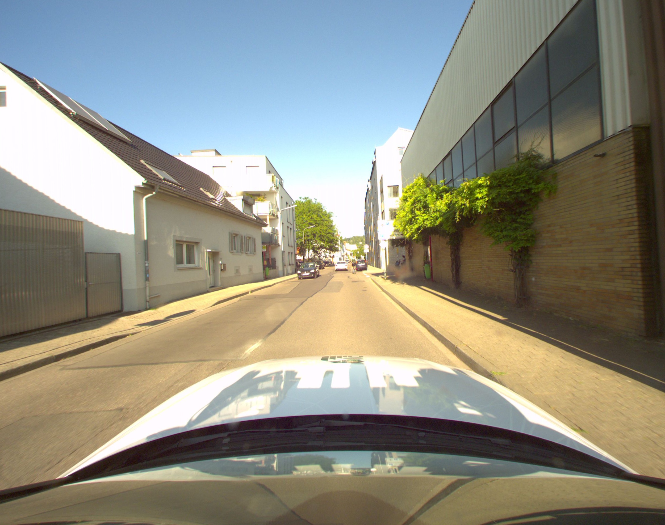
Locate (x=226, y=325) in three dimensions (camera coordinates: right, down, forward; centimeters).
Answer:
(-289, 169, 709)

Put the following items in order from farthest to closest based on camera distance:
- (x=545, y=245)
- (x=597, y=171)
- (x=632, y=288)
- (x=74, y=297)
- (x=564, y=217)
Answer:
(x=74, y=297) > (x=545, y=245) > (x=564, y=217) > (x=597, y=171) > (x=632, y=288)

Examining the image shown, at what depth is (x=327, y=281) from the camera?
18.9 m

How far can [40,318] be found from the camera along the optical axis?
22.5 ft

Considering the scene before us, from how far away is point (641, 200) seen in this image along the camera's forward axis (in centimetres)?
359

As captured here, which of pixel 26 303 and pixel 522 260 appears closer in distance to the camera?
pixel 522 260

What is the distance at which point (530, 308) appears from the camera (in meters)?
5.87

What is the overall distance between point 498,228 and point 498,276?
170 cm

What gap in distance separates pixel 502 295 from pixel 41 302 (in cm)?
1237

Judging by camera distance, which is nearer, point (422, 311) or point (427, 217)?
point (422, 311)

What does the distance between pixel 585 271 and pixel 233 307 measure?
1034 cm

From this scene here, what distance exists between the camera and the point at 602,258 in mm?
4102

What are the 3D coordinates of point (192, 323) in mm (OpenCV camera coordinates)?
(-4258, 1825, 7979)

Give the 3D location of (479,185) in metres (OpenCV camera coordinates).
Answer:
(3.39, -1.75, 5.83)

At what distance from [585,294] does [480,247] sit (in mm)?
3891

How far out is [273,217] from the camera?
26.1 metres

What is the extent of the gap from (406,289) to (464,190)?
5.93 m

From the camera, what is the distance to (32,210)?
927 cm

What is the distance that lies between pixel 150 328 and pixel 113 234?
4168mm

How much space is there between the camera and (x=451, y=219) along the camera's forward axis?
794cm

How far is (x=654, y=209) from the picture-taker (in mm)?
3496

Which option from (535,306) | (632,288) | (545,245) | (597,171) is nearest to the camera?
(632,288)

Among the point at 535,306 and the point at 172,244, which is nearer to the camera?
the point at 535,306
